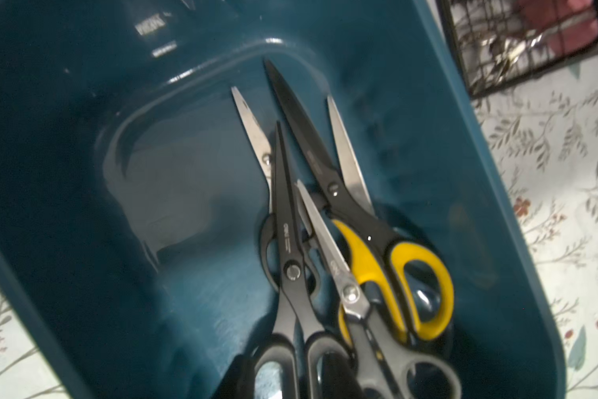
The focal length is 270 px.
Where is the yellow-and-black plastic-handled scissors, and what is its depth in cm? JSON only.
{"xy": [384, 251], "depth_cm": 13.6}
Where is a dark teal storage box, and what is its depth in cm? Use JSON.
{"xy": [98, 172], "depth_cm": 13.1}
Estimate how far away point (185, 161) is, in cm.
14.1
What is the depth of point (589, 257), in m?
0.200
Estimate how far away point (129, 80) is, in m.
0.129
